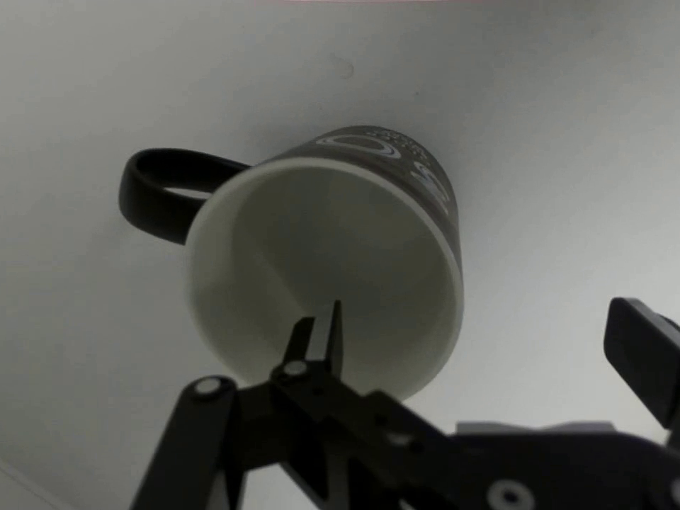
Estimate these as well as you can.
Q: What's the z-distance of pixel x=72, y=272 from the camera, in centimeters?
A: 28.4
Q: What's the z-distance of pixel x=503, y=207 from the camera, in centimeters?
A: 21.8
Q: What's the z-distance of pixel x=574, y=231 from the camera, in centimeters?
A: 21.5
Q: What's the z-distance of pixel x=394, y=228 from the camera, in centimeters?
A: 22.8
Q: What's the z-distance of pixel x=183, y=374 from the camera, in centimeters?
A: 29.4
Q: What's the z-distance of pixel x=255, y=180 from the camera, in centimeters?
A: 14.9
